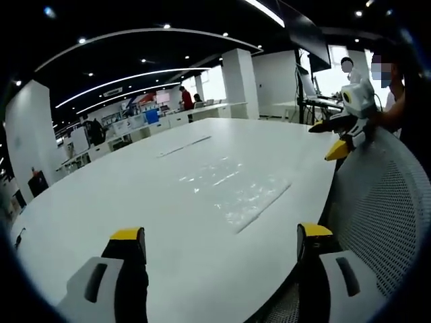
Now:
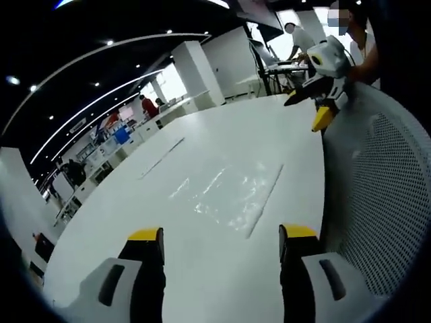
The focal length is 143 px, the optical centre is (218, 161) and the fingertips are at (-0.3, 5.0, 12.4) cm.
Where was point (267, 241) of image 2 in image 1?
[254, 241]
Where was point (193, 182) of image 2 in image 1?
[205, 174]
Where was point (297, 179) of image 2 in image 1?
[299, 198]
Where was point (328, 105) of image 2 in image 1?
[345, 140]
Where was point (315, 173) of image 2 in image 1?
[317, 198]
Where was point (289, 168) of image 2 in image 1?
[296, 187]
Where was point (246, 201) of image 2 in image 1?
[248, 203]
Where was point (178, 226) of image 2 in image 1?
[177, 207]
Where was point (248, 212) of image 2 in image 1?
[246, 212]
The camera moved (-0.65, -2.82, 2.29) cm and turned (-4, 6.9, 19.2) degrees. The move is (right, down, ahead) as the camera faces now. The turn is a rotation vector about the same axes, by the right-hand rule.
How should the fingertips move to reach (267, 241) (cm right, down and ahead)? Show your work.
In image 1: (254, 241)
Lens distortion: too large to triangulate
Estimated depth: about 17.3 cm
Right of the camera: about 7.0 cm
Down from the camera: about 11.4 cm
From the fingertips = (right, down, depth) - fingertips = (7.0, 11.4, 17.3) - (-0.3, 5.0, 12.4) = (7.3, 6.4, 4.9) cm
Between the fingers? no
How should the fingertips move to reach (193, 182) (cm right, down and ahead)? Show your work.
In image 1: (205, 174)
Lens distortion: too large to triangulate
Estimated depth: about 36.5 cm
Right of the camera: about -6.6 cm
Down from the camera: about 5.2 cm
From the fingertips = (right, down, depth) - fingertips = (-6.6, 5.2, 36.5) - (-0.3, 5.0, 12.4) = (-6.3, 0.2, 24.1) cm
Between the fingers? no
